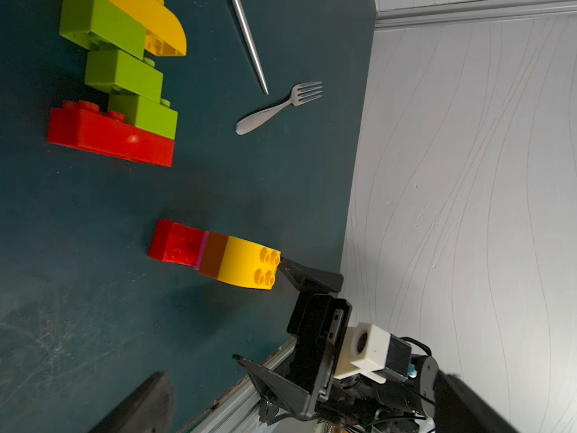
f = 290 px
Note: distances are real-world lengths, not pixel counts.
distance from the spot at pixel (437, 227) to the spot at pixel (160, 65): 67.9 cm.
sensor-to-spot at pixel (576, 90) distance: 60.5 cm.
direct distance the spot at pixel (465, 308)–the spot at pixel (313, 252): 40.8 cm.
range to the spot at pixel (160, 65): 24.3 cm.
